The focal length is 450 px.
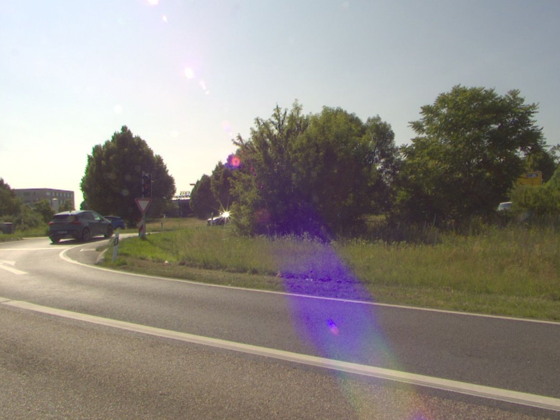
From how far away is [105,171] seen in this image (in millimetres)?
46108

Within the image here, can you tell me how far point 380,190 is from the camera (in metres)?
28.7

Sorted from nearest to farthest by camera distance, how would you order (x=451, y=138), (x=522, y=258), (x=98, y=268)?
(x=522, y=258) → (x=98, y=268) → (x=451, y=138)

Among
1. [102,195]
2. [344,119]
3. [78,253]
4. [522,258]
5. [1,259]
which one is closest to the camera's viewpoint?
[522,258]

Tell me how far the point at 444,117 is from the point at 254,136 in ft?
42.8

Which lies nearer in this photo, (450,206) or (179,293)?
(179,293)

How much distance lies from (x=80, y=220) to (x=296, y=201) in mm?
10830

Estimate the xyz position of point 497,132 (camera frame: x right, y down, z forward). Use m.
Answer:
(13.56, -4.66, 28.39)

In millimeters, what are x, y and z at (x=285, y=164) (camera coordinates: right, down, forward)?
(305, -2339, 24061)

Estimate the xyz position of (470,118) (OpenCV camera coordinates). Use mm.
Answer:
(12326, -5707, 29497)

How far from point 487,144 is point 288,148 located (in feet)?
45.8

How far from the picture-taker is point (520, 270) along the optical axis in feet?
33.7

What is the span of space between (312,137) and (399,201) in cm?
1704

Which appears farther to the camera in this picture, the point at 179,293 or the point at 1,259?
the point at 1,259

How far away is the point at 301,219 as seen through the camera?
22.6 metres

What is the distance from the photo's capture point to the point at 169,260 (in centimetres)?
1535

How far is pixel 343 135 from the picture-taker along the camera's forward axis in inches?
886

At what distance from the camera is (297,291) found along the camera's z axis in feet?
30.1

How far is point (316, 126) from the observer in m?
23.2

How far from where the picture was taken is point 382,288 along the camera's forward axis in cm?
991

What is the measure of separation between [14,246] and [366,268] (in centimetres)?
1708

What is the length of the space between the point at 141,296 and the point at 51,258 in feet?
29.1

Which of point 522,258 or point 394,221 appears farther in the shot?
point 394,221
